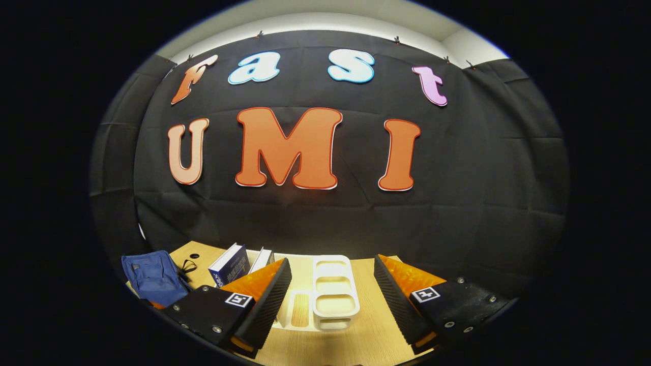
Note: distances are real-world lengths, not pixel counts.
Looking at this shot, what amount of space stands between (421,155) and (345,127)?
30.7cm

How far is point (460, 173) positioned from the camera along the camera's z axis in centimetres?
53.8

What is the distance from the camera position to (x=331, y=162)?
0.504m

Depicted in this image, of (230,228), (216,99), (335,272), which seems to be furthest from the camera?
(230,228)

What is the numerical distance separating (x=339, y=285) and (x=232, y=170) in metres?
0.524

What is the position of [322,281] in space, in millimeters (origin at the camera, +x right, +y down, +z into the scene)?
(-10, 256, 323)

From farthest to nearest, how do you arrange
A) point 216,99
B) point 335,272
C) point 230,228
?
point 230,228
point 216,99
point 335,272

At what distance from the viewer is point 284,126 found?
47.4 cm

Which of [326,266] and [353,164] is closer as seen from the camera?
[326,266]

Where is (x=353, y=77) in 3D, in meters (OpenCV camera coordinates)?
(0.099, -0.458, 0.469)

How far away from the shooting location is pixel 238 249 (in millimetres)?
329

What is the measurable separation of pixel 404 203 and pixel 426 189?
0.115m

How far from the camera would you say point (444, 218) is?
1.857 ft

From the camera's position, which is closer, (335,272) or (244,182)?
(335,272)

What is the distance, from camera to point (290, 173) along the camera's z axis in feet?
1.667

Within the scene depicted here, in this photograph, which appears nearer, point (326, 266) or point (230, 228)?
point (326, 266)

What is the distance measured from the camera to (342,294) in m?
0.279

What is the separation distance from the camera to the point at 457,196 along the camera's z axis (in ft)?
1.811

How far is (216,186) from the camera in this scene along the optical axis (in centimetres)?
51.5

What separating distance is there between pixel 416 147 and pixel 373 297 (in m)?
0.596

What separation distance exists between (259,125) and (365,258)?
2.294 ft

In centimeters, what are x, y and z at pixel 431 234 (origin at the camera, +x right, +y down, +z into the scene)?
(46.2, 24.1, 57.9)

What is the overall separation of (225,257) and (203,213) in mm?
433
